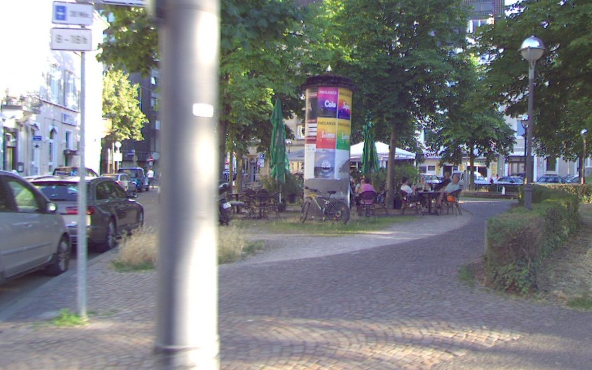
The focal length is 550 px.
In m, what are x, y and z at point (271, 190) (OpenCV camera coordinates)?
(-0.91, 0.19, 20.53)

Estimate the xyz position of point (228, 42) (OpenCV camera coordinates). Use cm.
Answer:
(-34, -70, 282)

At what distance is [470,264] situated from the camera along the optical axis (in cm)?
821

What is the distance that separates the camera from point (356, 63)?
18.6m

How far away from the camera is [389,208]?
19793mm

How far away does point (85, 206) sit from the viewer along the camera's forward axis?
33.4 ft

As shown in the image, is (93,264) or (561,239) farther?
(561,239)

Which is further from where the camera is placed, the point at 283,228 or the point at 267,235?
the point at 283,228

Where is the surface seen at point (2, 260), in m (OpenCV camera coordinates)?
(-3.27, 0.81, 6.32)

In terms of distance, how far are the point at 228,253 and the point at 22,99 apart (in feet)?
84.2

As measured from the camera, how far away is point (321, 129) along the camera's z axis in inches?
609

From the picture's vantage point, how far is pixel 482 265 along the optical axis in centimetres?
837

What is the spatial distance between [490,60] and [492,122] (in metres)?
20.9

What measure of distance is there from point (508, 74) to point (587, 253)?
12.2 ft

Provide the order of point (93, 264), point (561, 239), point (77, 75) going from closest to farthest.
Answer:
point (93, 264)
point (561, 239)
point (77, 75)

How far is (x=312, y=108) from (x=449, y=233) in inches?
220

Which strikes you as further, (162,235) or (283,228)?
(283,228)

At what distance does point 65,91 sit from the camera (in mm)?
37808

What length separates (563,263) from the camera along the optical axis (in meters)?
8.03

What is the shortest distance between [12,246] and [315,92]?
10.3 metres

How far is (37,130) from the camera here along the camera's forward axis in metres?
33.6

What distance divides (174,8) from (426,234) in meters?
10.1

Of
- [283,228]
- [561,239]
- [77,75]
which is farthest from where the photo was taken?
[77,75]
